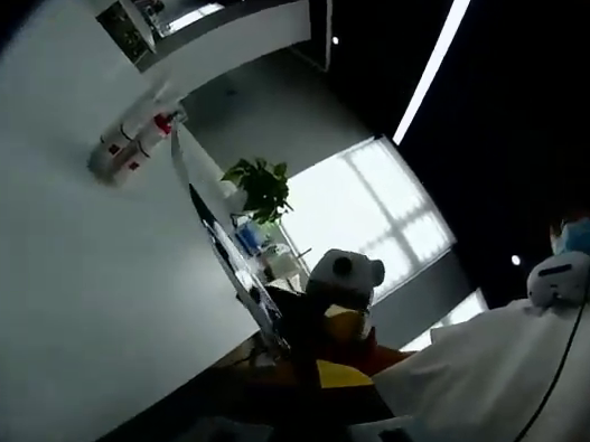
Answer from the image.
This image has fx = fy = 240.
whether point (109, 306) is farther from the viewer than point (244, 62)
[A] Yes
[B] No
[B]
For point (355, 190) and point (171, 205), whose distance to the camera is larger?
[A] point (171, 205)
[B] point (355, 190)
[B]
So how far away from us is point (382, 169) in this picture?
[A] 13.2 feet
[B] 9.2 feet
[B]
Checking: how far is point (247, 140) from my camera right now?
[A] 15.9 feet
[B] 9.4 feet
[B]
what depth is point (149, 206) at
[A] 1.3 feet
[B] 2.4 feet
[A]
